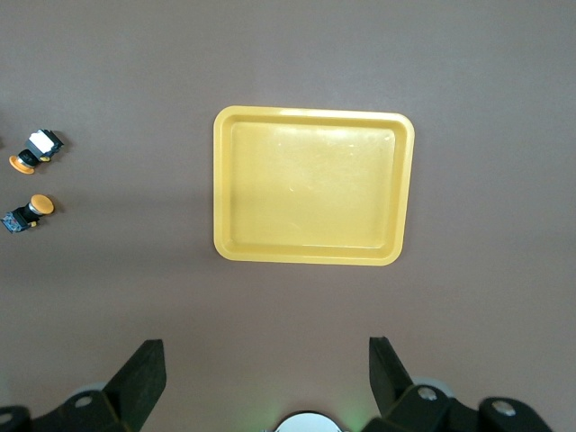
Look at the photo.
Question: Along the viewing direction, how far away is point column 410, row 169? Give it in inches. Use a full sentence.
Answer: The depth of point column 410, row 169 is 23.4 in.

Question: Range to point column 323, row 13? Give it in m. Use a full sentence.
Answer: Point column 323, row 13 appears at a camera distance of 0.562 m.

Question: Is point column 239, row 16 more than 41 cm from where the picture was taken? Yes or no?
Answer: Yes

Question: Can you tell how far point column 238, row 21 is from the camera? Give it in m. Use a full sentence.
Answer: Seen from the camera, point column 238, row 21 lies at a depth of 0.564 m.

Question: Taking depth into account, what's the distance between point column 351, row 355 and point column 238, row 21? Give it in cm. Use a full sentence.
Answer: The actual distance between point column 351, row 355 and point column 238, row 21 is close to 64.0 cm.

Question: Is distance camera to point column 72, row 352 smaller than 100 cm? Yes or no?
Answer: Yes

